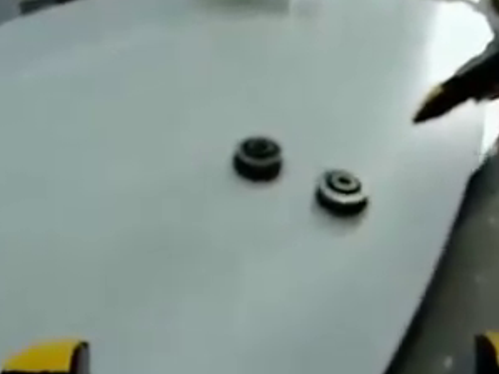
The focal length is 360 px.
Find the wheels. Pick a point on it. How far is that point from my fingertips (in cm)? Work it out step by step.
Where the fingertips would meet: at (286, 344), depth: about 11.6 cm
Wheels: at (257, 157), depth: about 29.4 cm
Forward = object depth - fingertip depth = 29.4 - 11.6 = 17.8 cm
Right of the fingertips: about -1.9 cm
Down from the fingertips: about -7.5 cm
Distance = sqrt(forward^2 + right^2 + down^2) = sqrt(17.8^2 + (-1.9)^2 + (-7.5)^2) = 19.4 cm
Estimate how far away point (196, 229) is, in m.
0.251
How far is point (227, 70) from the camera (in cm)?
48.1
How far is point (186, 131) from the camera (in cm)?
34.9
